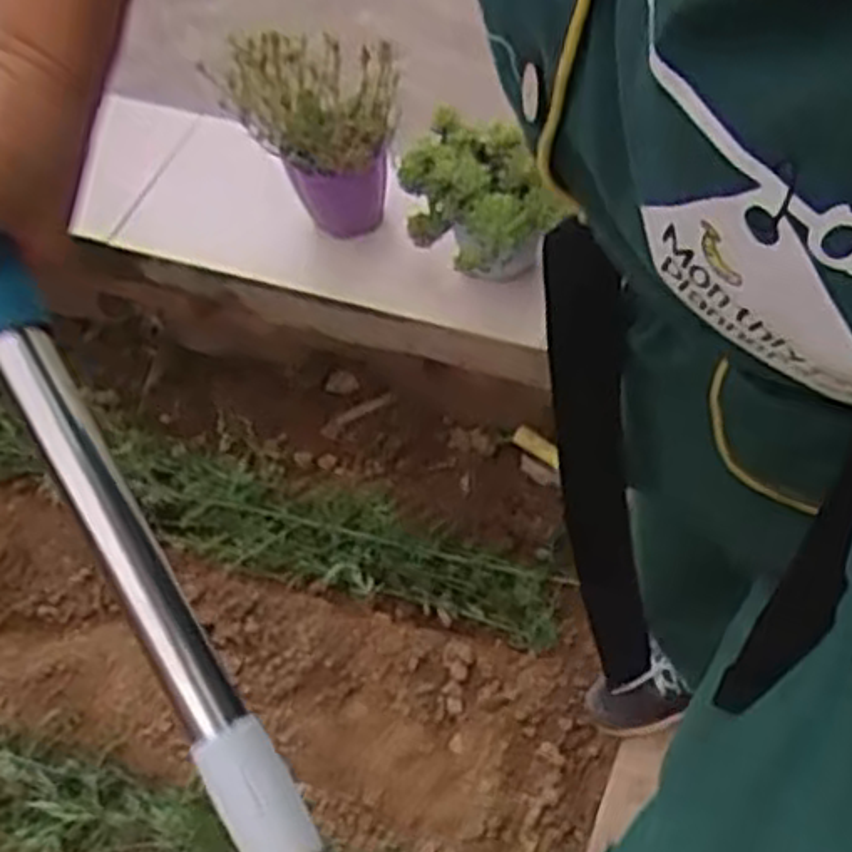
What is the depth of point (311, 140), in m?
1.253
